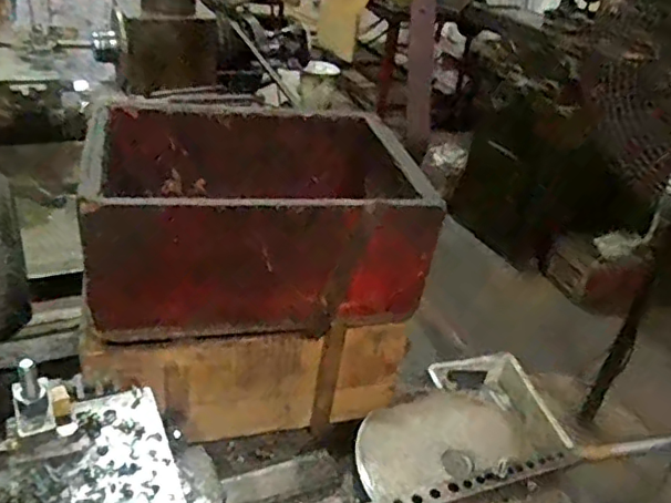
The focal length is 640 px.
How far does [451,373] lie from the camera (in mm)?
861

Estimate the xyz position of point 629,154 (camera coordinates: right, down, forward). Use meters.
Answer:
(1.238, -0.408, 2.689)

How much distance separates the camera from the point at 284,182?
0.857m

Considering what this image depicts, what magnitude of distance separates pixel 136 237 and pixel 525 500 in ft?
1.383

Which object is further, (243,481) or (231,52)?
(231,52)

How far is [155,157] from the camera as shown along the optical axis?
77.7 cm

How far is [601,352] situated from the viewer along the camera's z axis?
258.3cm

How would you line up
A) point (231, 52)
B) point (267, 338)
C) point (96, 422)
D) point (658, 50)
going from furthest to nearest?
point (658, 50)
point (231, 52)
point (267, 338)
point (96, 422)

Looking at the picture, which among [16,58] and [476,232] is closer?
[16,58]

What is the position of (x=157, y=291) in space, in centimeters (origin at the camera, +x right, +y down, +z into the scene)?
(-17.0, 3.9, 61.0)

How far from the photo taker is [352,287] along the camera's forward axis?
674 mm

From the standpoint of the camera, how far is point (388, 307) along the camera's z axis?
702mm

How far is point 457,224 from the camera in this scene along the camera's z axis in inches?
109.27

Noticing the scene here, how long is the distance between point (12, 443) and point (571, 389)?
178.3cm

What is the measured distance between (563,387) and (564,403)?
0.055m

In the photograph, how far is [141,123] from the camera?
29.58 inches

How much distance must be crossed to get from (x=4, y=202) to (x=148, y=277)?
19.5 centimetres

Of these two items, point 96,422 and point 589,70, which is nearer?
point 96,422

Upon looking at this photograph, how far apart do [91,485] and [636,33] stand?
213.1cm

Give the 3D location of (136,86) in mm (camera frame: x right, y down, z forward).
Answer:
(-392, -324, 1259)

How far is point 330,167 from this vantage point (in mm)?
845

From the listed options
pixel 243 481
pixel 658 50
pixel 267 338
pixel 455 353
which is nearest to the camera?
pixel 243 481

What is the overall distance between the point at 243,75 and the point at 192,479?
98.2 cm
